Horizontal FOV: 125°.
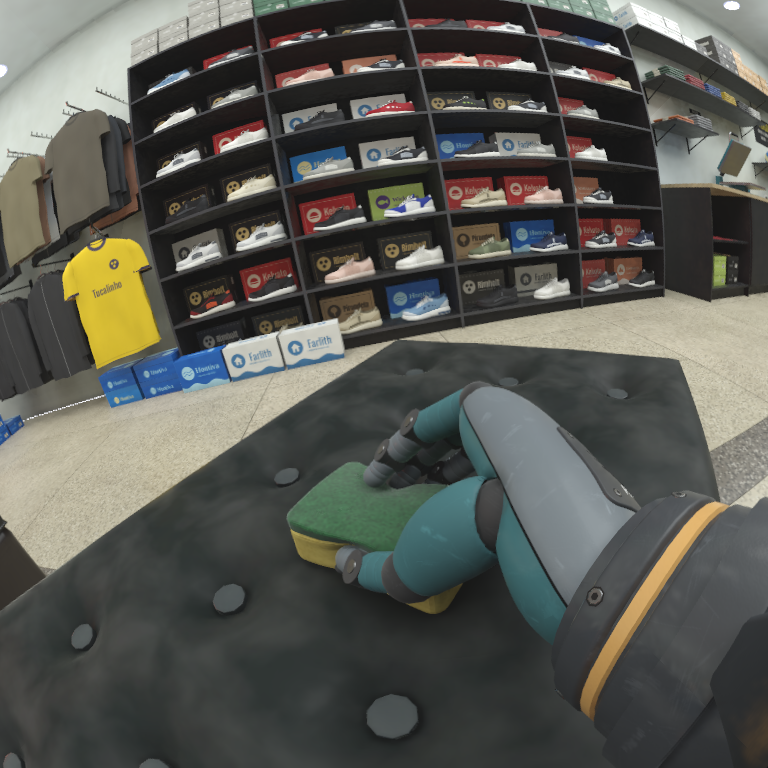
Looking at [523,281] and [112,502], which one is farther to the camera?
[523,281]

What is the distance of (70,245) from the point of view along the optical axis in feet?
5.89

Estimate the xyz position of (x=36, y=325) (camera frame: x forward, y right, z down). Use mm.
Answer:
(1612, -2461, -414)

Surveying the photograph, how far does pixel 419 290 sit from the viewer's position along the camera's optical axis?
2.10 metres

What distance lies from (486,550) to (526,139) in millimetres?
2479

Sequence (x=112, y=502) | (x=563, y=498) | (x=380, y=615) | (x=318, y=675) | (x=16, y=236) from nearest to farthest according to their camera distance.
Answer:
(x=563, y=498) < (x=318, y=675) < (x=380, y=615) < (x=112, y=502) < (x=16, y=236)

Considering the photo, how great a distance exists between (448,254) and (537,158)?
83.2 centimetres

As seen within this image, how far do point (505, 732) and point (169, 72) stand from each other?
2.97m

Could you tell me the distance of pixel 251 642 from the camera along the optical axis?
0.14 meters

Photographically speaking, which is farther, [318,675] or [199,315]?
[199,315]

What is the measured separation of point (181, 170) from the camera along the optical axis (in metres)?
1.50

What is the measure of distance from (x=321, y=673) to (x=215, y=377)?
1992 millimetres

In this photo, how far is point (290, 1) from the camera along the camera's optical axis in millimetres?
1126

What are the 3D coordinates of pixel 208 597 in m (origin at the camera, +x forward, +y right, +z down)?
(0.180, -0.114, 0.138)

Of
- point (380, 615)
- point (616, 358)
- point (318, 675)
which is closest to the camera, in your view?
point (318, 675)

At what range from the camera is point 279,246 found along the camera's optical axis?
1.98m

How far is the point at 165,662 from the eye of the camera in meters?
0.12

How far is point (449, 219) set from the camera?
5.816 ft

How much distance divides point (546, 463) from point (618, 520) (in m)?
0.03

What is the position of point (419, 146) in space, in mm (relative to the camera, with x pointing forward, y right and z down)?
(1868, 223, -1492)

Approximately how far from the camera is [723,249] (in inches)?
76.94

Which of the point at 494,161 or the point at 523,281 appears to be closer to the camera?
the point at 494,161

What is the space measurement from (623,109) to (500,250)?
1.78 meters
